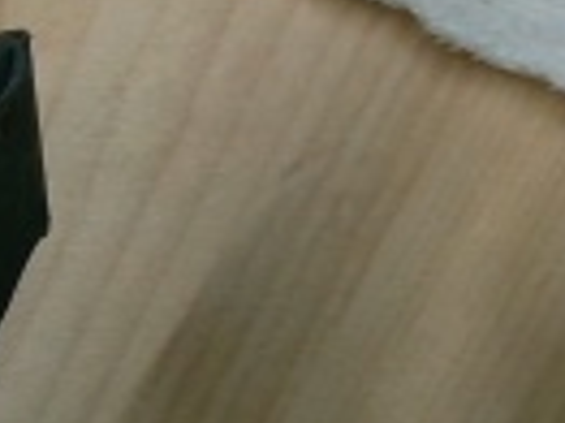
Query: Where along the depth axis is the spot at pixel [109, 217], counting from the camera?
Result: 13.2 cm
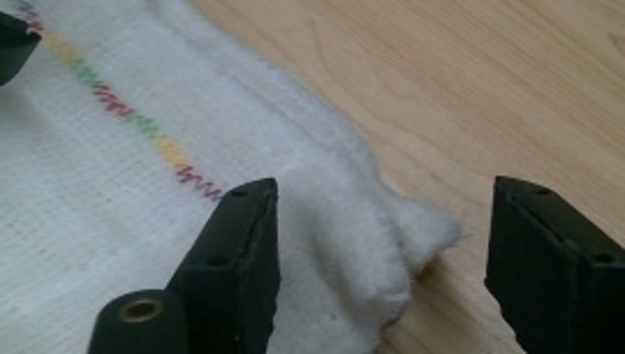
Query: Where along the depth axis is the spot at pixel [267, 325], counting from the camera?
Result: 8.0 cm
